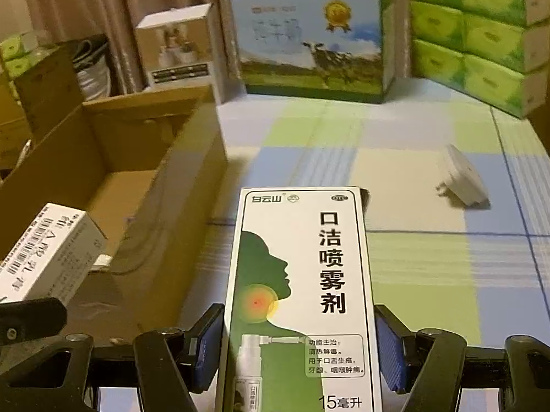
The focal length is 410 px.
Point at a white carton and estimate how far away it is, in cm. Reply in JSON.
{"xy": [300, 356], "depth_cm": 12.2}
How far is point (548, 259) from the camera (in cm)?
39.4
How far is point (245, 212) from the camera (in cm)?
16.0
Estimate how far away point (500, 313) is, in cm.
35.5
